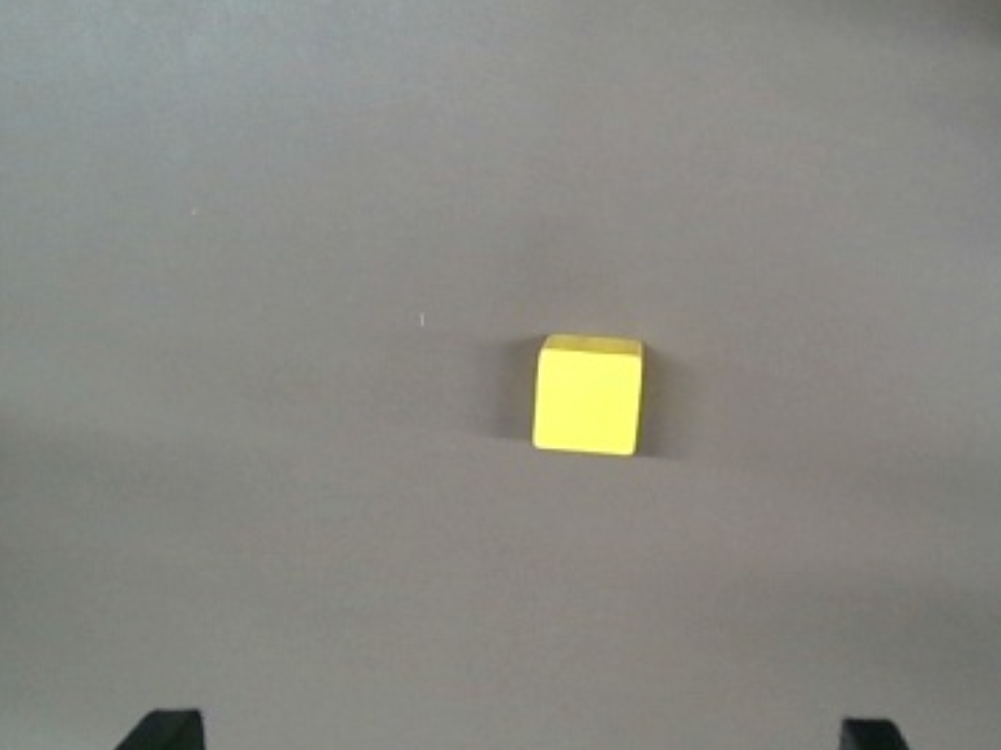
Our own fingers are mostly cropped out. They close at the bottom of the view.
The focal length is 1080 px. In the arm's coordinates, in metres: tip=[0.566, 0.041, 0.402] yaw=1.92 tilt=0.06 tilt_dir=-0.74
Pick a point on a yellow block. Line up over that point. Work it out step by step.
Yellow block: at (586, 383)
Spot straight below the gripper: (610, 372)
Offset right in the picture ~ -0.012 m
Offset up in the picture ~ -0.005 m
Picture right, in the arm's axes = (cos(yaw), sin(yaw)) = (cos(1.92), sin(1.92)) = (-0.342, 0.940)
Picture up, in the arm's axes = (-sin(yaw), cos(yaw)) = (-0.940, -0.342)
Move = offset right * picture right + offset up * picture up = -0.012 * (-0.342, 0.940) + (-0.005) * (-0.940, -0.342) = (0.009, -0.010) m
Goal = tip + move = (0.566, 0.041) + (0.009, -0.010) = (0.575, 0.031) m
Length of the move = sqrt(0.009**2 + (-0.010)**2) = 0.013 m
Already lined up (within 0.02 m)? 0.013 < 0.02, so yes
